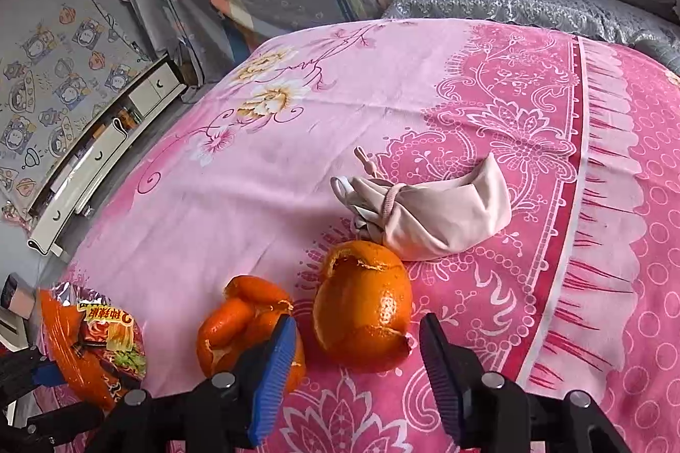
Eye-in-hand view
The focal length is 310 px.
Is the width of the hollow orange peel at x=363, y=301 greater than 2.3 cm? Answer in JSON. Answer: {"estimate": true}
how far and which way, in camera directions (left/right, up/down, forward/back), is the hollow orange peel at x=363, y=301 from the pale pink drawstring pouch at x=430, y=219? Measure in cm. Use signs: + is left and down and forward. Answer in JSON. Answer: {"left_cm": 3.3, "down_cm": 3.4, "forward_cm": -2.7}
